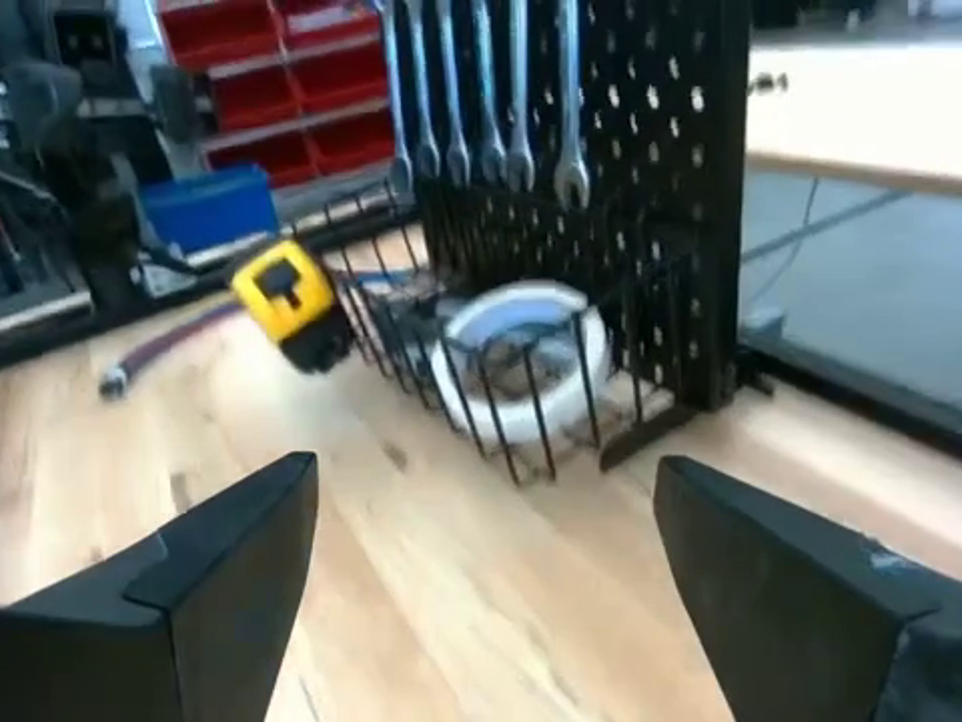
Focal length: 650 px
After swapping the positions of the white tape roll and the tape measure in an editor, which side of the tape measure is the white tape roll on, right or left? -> Left.
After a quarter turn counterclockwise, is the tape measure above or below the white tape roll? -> Below.
